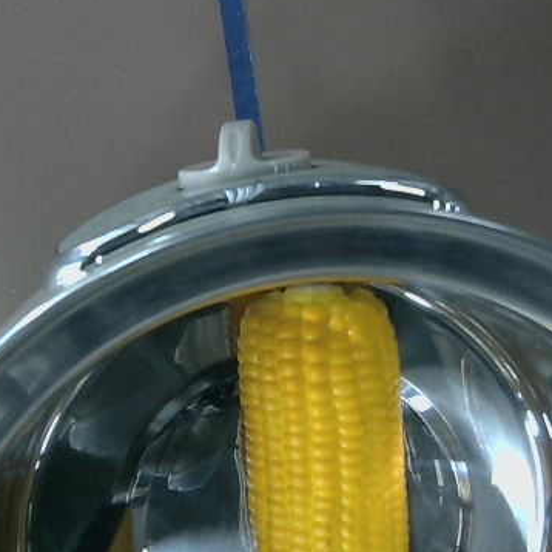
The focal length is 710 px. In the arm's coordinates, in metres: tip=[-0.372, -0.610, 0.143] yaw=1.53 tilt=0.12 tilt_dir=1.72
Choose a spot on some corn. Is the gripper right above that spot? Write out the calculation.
Corn: pixel (321, 400)
Spot straight below the gripper: (301, 446)
Gap right in the picture ≈ 0.005 m
Gap up in the picture ≈ 0.014 m
Picture right, in the arm's axes = (cos(yaw), sin(yaw)) = (cos(1.53), sin(1.53)) = (0.041, 0.999)
Picture up, in the arm's axes = (-sin(yaw), cos(yaw)) = (-0.999, 0.041)
Move = gap right * picture right + gap up * picture up = 0.005 * (0.041, 0.999) + 0.014 * (-0.999, 0.041) = (-0.014, 0.006) m
Target = tip + move = (-0.372, -0.610) + (-0.014, 0.006) = (-0.386, -0.604) m
Length of the move = sqrt((-0.014)^2 + 0.006^2) = 0.015 m
Lined up (within 0.02 m)? 0.015 < 0.02, so yes
